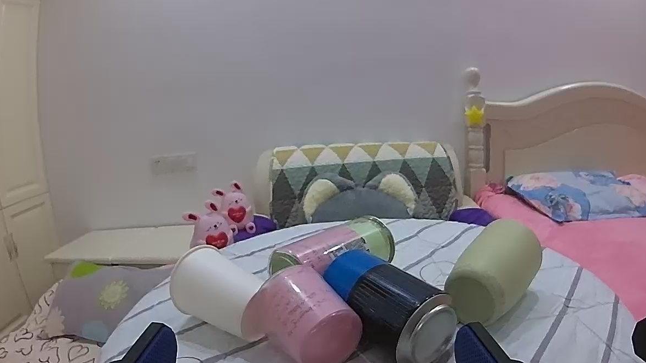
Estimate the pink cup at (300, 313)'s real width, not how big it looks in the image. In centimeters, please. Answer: 5.7 centimeters
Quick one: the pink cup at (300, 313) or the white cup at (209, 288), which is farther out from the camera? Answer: The white cup
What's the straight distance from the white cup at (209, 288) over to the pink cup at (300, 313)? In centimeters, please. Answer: 8.9 centimeters
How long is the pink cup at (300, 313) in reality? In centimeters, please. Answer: 8.5 centimeters
